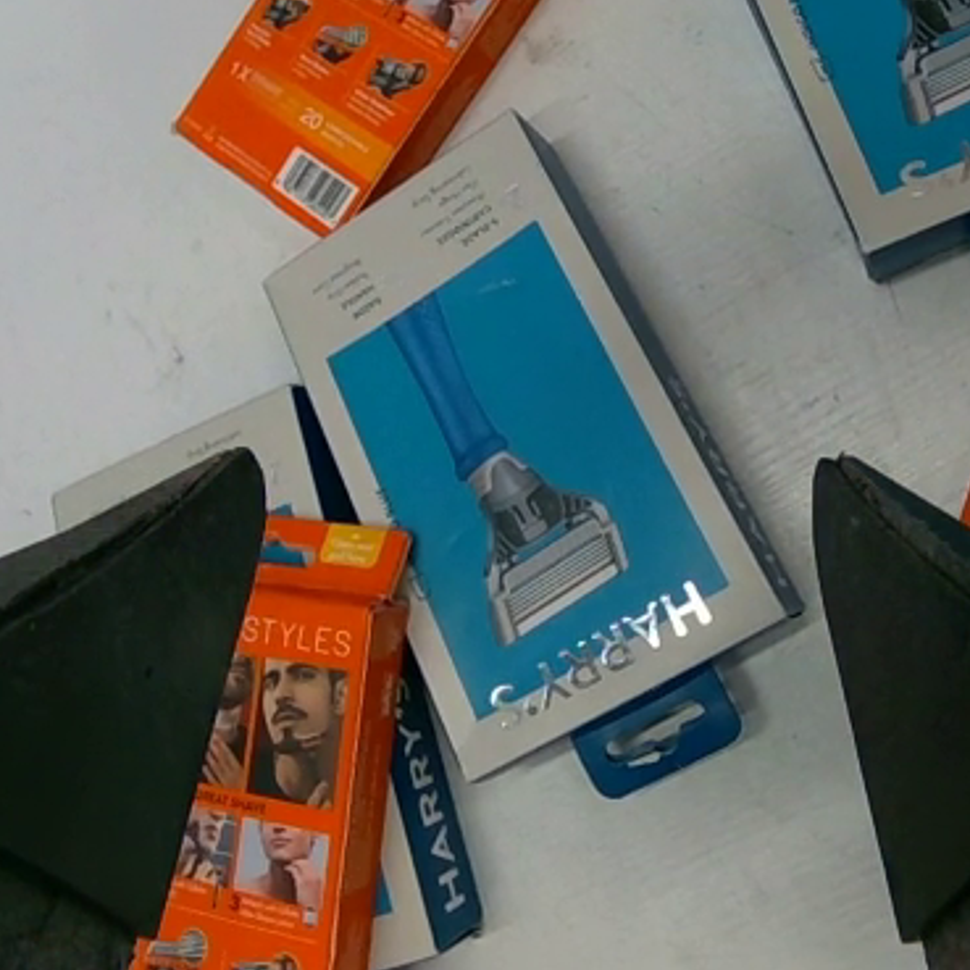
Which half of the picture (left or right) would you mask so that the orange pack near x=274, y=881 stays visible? Right
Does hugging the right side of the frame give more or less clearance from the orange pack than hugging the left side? More
